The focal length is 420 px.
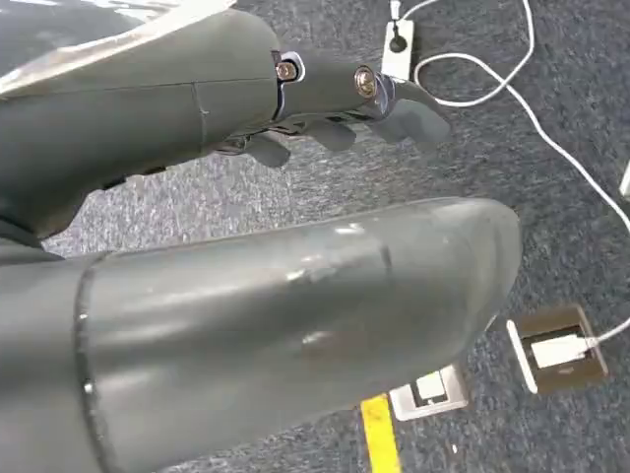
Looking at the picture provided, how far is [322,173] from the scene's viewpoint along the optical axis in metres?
0.854

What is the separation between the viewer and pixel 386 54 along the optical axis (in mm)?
896

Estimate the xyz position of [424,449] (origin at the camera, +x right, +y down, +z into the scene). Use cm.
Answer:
(17.2, 33.3, 64.7)

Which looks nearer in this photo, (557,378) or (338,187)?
(557,378)

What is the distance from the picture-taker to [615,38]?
32.04 inches

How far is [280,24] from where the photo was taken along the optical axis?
3.332 feet

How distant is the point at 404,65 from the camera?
87.7 centimetres

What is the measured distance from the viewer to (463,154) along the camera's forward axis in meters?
0.797

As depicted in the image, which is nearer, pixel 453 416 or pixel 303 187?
pixel 453 416

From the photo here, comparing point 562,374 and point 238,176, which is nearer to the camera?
point 562,374

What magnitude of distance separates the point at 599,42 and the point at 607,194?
0.339m

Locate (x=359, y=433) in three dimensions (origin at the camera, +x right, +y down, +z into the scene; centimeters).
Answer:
(7.3, 31.9, 67.9)

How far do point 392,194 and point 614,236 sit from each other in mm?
385

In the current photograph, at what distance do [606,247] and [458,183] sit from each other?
26.9 centimetres

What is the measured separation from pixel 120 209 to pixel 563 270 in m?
0.882

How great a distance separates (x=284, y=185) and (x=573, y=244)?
0.540 m

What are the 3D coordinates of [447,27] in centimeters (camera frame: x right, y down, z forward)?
(28.8, -45.6, 90.4)

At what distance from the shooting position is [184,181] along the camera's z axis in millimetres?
921

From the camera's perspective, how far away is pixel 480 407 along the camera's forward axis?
64.8 cm

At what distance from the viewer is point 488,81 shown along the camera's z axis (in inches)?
32.98

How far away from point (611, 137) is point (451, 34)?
1.265 feet
